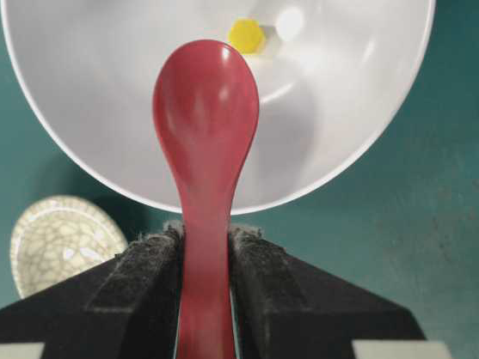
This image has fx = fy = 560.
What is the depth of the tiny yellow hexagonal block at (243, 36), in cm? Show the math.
Physical span ≈ 1.4 cm
Opposite edges: (228, 36), (264, 36)
Span in the image = 264 − 228 = 36 px
Distance = focal length × physical span ÷ span in the image = 560 × 1.4 ÷ 36 = 21.8 cm
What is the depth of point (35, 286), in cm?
28.2
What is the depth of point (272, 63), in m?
0.235
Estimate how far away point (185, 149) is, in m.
0.175
